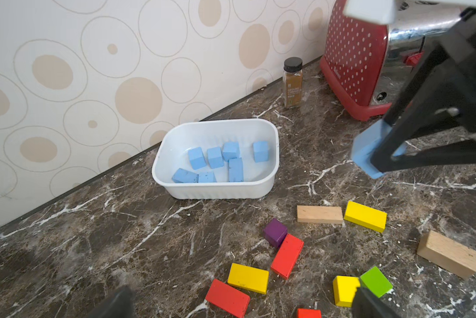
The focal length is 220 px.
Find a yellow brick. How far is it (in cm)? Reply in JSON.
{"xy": [362, 215], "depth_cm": 36.9}
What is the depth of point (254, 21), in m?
0.569
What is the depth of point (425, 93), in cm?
13.5
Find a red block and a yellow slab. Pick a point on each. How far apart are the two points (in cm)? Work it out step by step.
Red block: pixel (224, 296), depth ≈ 32.4 cm
Yellow slab: pixel (250, 278), depth ≈ 33.5 cm
Offset across the image ≈ 4.4 cm
Depth offset = 33.5 - 32.4 = 1.1 cm
Distance = sqrt(offset across the image^2 + depth offset^2) = sqrt(4.4^2 + 1.1^2) = 4.5 cm
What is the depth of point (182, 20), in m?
0.478
